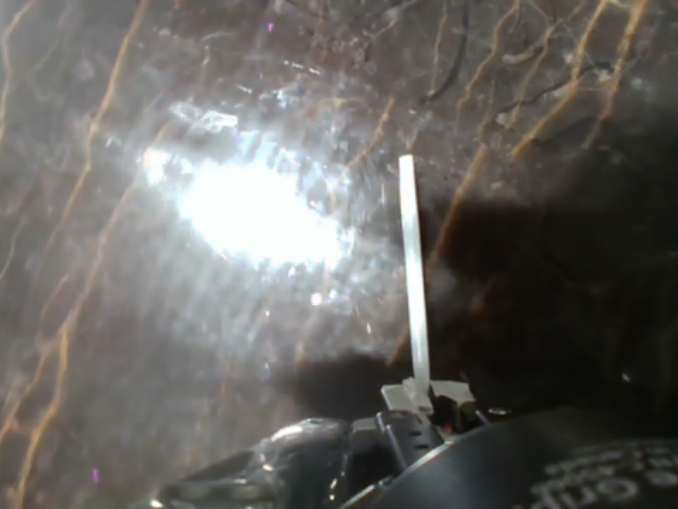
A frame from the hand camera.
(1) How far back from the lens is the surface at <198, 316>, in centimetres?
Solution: About 26.2 cm
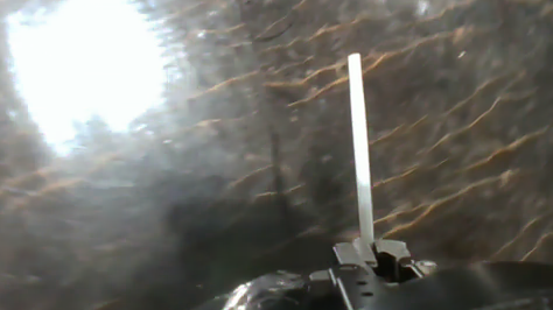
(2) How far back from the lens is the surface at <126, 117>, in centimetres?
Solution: About 42.5 cm
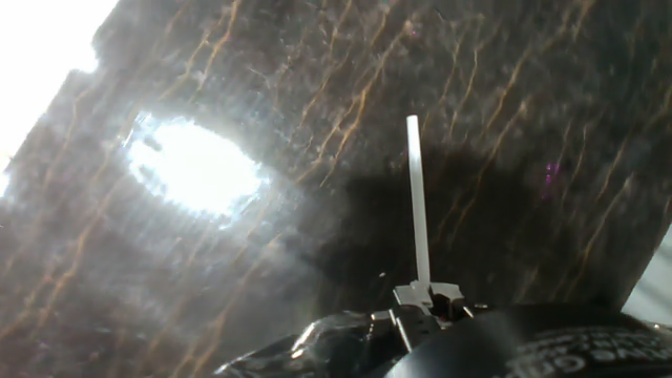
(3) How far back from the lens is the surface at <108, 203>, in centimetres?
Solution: About 44.0 cm
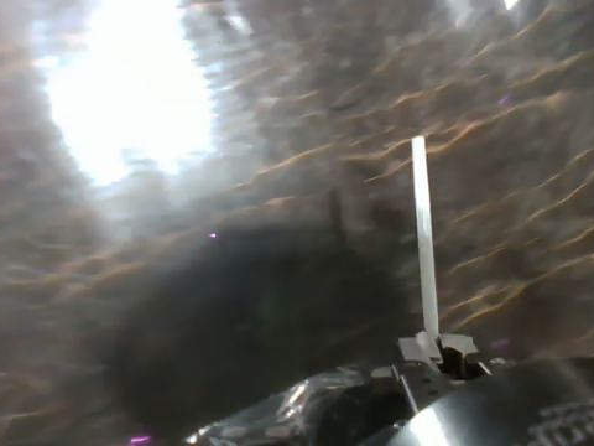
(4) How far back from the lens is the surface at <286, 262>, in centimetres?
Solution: About 44.8 cm
